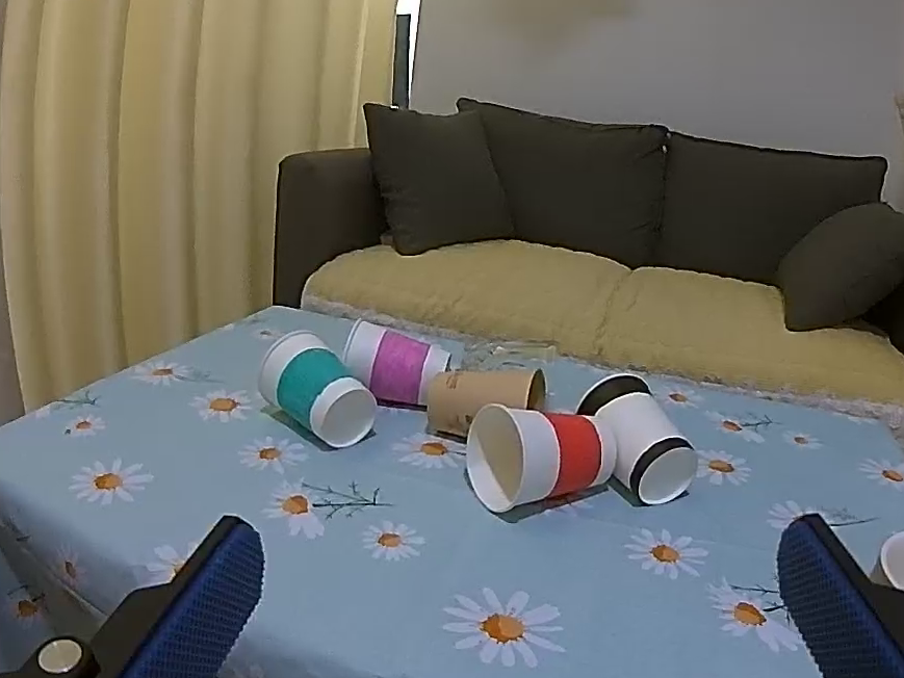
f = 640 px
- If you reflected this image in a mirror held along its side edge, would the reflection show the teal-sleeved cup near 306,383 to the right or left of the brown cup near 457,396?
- Right.
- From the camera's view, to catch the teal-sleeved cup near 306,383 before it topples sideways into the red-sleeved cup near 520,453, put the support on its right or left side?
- Right.
